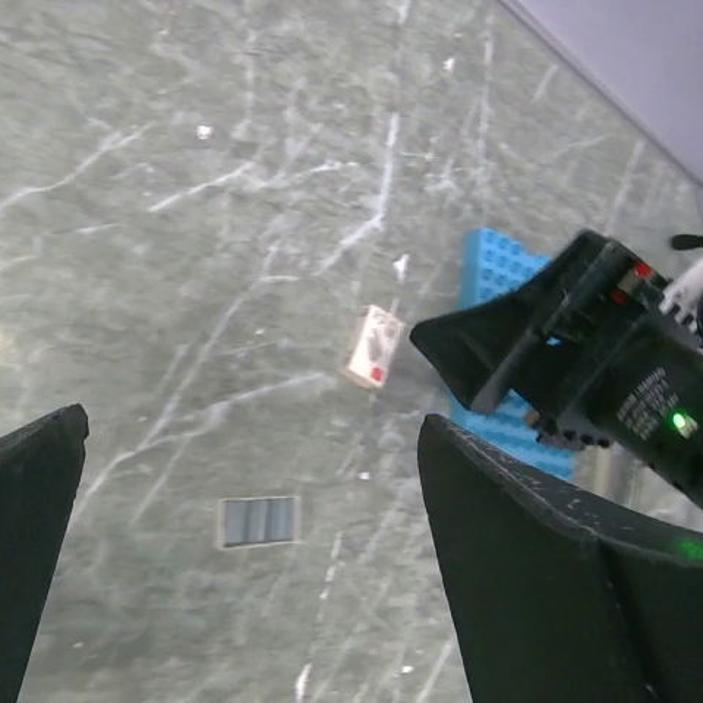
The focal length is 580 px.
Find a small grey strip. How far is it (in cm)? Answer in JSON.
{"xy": [257, 520], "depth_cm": 36.3}
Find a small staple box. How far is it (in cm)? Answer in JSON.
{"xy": [378, 336], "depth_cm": 40.4}
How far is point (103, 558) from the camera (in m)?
0.317
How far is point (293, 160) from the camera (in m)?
0.404
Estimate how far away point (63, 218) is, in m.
0.326
